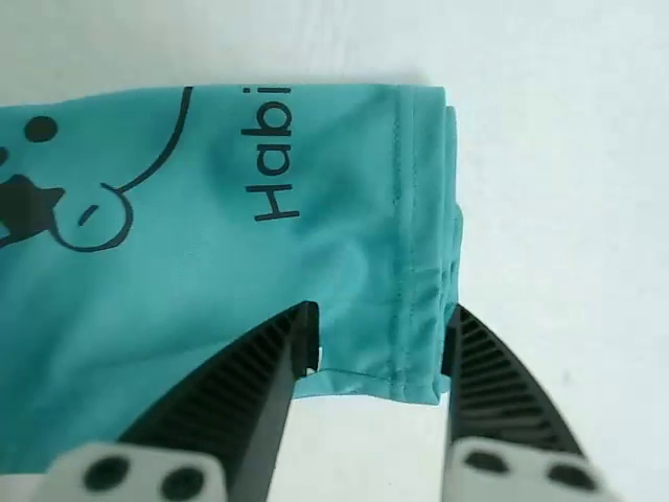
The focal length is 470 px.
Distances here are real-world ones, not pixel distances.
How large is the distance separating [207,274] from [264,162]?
0.148 feet

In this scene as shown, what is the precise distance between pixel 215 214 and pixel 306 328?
0.220 feet

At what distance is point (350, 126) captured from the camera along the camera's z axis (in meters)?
0.168

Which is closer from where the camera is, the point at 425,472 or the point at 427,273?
the point at 427,273

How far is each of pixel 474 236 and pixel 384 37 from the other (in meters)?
0.088

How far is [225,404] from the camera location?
0.091 metres

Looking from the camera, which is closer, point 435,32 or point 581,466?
point 581,466

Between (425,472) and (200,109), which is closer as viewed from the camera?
(200,109)

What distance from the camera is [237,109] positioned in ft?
0.545

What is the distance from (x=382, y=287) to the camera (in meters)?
0.174

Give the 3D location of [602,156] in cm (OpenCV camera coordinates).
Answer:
(10.7, -3.9, 19.6)

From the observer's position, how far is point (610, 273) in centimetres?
21.1

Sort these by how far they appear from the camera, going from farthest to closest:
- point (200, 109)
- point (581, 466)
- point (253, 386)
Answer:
point (200, 109) → point (253, 386) → point (581, 466)

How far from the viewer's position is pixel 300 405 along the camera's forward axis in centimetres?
21.6

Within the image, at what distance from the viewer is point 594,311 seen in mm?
215

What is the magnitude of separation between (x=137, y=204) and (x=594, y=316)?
7.81 inches

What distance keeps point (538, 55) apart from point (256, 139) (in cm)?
11.4

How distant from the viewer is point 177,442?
0.081 metres

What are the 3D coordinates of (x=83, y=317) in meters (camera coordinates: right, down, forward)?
(-0.091, 0.023, 0.165)

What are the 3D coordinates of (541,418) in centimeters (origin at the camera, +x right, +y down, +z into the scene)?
(3.7, 3.1, 8.8)

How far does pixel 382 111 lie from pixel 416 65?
1.14 inches

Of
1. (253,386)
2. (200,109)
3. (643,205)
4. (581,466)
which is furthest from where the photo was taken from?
(643,205)

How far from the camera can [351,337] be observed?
0.573 feet
